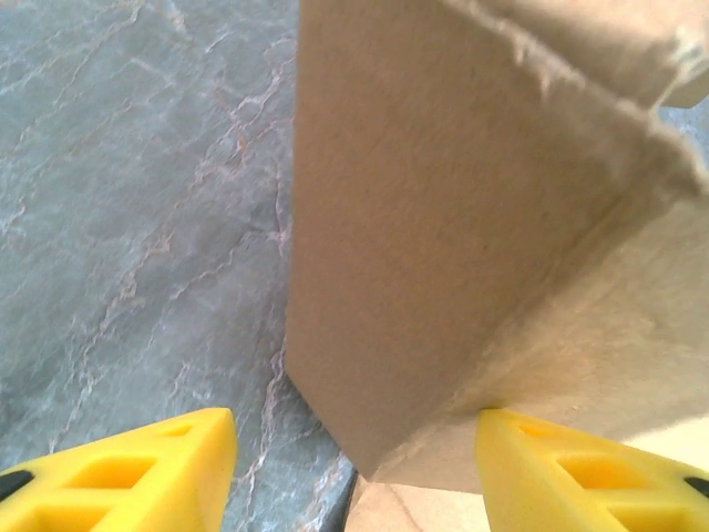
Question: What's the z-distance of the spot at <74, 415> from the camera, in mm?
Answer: ~151 mm

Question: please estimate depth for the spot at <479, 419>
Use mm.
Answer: ~91 mm

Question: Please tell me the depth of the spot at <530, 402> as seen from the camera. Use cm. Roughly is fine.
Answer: ~9 cm

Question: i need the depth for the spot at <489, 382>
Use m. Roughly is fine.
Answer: ~0.08 m

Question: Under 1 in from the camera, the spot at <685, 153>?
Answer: No

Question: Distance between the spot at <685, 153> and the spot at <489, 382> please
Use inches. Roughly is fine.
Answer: ~2 in

